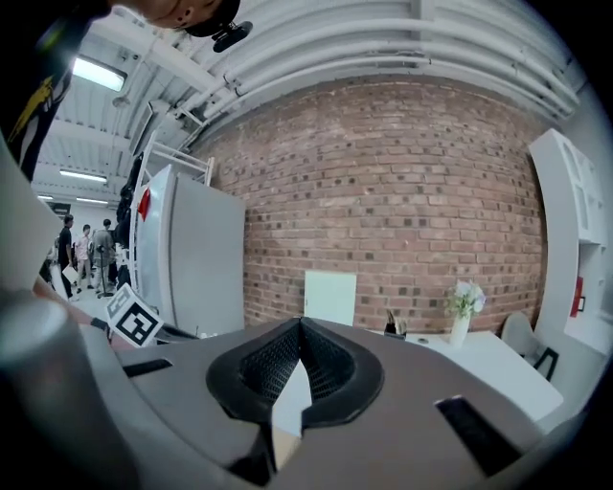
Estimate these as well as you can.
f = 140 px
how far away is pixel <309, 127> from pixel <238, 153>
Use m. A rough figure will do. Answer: Around 0.66 m.
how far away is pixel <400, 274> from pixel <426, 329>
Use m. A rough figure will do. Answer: Around 0.36 m.
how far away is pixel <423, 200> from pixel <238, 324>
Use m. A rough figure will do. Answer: Around 1.37 m.
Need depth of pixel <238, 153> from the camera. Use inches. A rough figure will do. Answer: About 42 in.
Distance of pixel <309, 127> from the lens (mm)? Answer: It's roughly 841 mm from the lens.
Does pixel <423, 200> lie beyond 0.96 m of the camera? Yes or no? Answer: no
